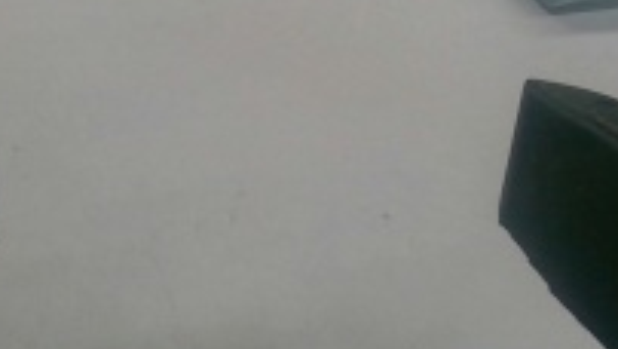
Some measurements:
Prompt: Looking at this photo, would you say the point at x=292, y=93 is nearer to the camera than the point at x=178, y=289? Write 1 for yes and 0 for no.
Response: 0

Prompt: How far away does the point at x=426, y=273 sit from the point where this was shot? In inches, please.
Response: 6.9

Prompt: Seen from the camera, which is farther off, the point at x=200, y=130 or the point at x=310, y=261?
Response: point at x=200, y=130

